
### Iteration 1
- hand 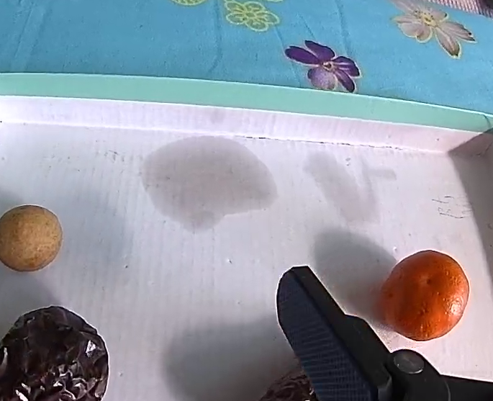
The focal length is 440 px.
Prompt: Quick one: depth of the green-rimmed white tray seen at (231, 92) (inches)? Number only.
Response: 8

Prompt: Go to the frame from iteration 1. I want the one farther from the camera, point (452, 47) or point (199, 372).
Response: point (452, 47)

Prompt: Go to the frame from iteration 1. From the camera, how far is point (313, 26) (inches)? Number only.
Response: 11


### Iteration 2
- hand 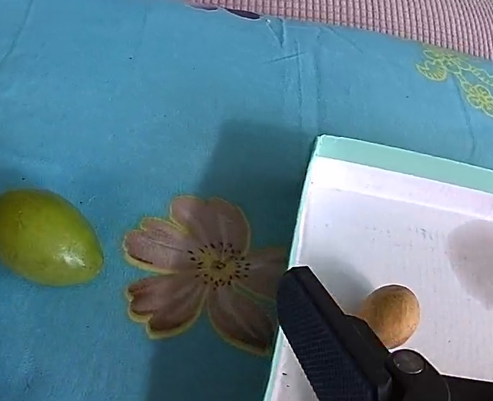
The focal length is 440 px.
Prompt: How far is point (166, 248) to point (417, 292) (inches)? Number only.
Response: 5

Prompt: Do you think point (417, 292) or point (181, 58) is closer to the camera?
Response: point (417, 292)

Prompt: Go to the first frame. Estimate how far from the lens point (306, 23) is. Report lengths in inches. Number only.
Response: 11

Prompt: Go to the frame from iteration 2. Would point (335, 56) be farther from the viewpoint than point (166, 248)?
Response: Yes

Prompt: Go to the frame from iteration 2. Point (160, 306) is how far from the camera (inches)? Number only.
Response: 7

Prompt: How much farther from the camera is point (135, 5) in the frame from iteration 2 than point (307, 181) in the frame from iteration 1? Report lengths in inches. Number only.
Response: 3

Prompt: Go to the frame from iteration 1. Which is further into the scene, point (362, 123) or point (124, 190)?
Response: point (362, 123)

